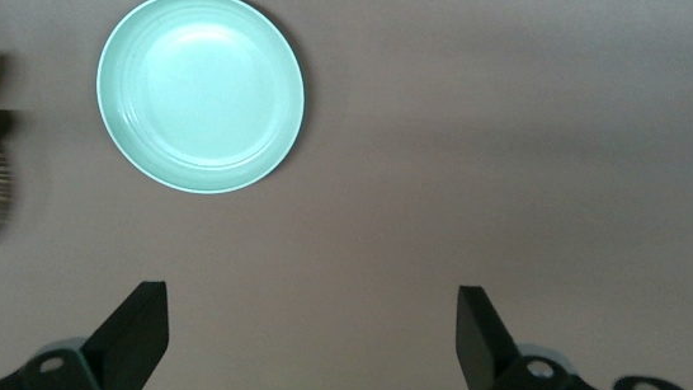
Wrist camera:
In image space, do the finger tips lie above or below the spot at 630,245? Below.
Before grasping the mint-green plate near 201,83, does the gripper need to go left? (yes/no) yes
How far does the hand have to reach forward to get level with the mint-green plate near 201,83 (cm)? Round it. 33 cm.
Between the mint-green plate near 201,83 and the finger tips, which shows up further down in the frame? The finger tips.
